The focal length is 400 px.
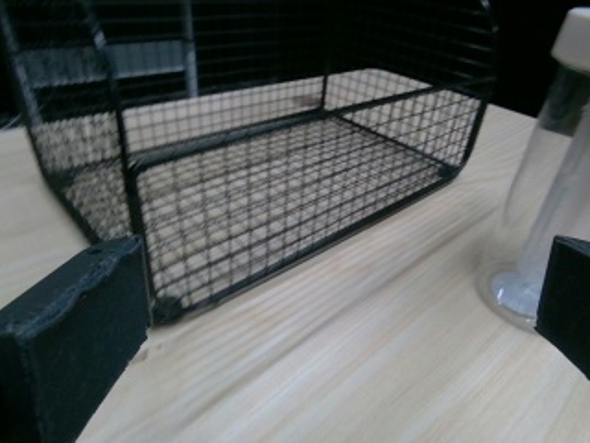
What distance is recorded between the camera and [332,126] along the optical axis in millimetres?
489

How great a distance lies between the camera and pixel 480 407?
196mm

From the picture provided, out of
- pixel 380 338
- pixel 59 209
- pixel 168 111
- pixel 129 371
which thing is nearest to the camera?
pixel 129 371

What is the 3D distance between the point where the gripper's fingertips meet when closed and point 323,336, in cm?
12.8

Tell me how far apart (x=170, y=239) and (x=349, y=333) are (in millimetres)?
145

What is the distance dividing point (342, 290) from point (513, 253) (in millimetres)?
104

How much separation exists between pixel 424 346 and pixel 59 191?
0.942 feet

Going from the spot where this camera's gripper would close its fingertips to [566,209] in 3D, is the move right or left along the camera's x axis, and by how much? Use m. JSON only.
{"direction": "right", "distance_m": 0.120}

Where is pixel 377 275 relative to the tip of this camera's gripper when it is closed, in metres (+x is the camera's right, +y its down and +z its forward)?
(0.043, 0.030, 0.160)

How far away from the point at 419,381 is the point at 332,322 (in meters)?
0.057

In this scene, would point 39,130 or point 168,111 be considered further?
point 168,111

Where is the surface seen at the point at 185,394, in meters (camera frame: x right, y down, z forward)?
(-0.053, 0.083, 0.194)

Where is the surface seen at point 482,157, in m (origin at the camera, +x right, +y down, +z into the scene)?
(0.213, -0.072, 0.447)

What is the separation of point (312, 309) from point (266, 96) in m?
0.401

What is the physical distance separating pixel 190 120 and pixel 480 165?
33.3 centimetres

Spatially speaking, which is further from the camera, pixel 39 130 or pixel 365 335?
pixel 39 130

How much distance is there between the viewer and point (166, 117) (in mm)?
476

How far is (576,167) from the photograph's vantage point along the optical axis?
0.181m

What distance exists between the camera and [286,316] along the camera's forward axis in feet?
0.781

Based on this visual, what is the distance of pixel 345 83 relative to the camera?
0.655 meters

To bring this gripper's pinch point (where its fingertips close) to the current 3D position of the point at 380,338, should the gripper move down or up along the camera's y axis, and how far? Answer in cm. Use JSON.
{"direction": "down", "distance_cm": 6.0}

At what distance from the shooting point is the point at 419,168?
40.6cm

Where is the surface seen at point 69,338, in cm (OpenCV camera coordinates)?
(-3.4, 1.8, 6.1)

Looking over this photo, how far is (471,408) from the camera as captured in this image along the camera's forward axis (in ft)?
0.637

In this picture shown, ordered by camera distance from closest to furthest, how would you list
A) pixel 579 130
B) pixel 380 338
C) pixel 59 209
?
pixel 579 130 < pixel 380 338 < pixel 59 209

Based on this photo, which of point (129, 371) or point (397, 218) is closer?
point (129, 371)

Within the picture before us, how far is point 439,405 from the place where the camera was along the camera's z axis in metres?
0.195
